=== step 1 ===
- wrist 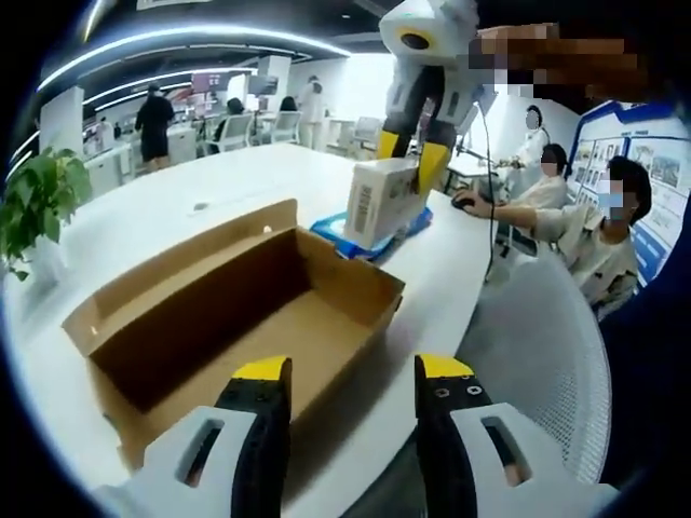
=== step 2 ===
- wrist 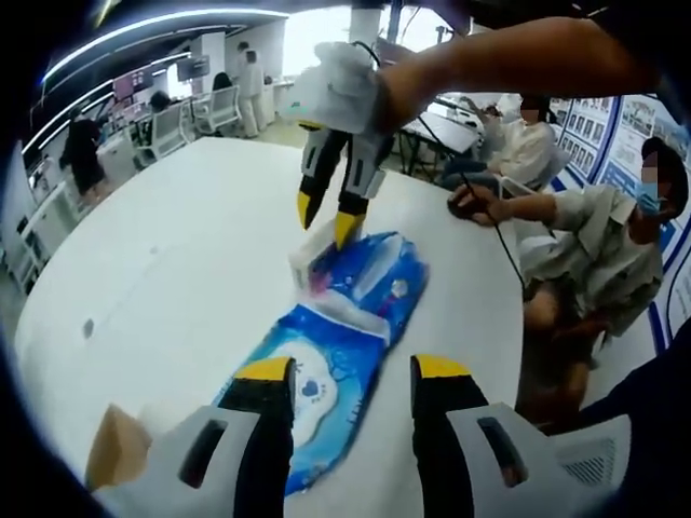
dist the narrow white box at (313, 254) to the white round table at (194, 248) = 23cm
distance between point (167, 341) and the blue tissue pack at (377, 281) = 28cm
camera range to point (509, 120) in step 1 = 281cm
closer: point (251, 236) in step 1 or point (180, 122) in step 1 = point (251, 236) in step 1
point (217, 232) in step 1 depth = 33cm
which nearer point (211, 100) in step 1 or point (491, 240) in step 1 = point (491, 240) in step 1
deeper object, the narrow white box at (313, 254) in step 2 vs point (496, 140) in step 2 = point (496, 140) in step 2
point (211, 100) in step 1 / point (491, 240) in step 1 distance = 374cm
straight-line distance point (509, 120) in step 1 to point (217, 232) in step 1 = 457cm
